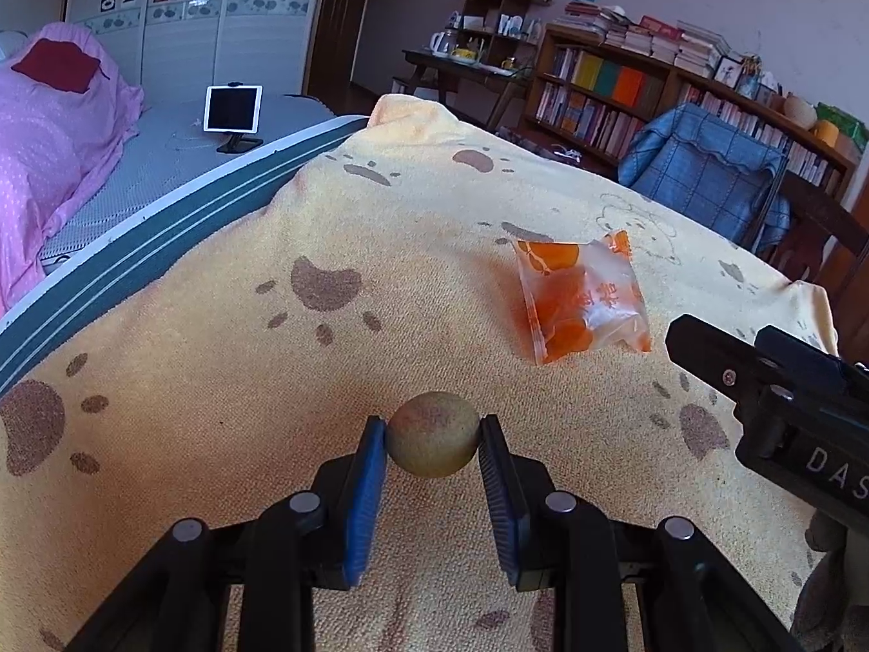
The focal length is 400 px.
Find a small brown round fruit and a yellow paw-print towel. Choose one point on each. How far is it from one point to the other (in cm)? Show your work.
Small brown round fruit: pixel (433, 434), depth ~ 11.2 cm
Yellow paw-print towel: pixel (243, 365), depth ~ 16.2 cm
Difference in the image plane ~ 8.6 cm
Depth difference = 16.2 - 11.2 = 5.0 cm
Straight-line distance = sqrt(difference in the image plane**2 + depth difference**2) = sqrt(8.6**2 + 5.0**2) = 9.9 cm
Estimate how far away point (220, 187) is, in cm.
28.7
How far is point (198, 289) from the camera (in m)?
0.177
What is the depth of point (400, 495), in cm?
13.8
